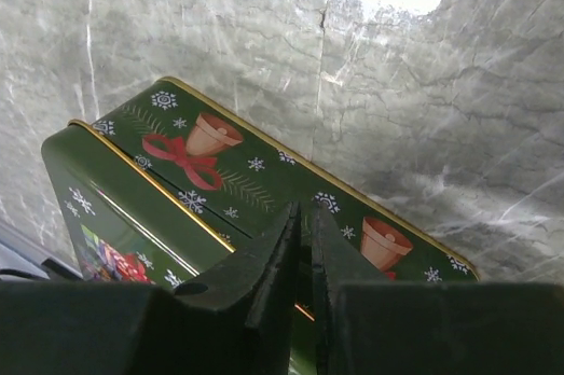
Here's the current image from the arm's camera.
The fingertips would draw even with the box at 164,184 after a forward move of 10 mm.
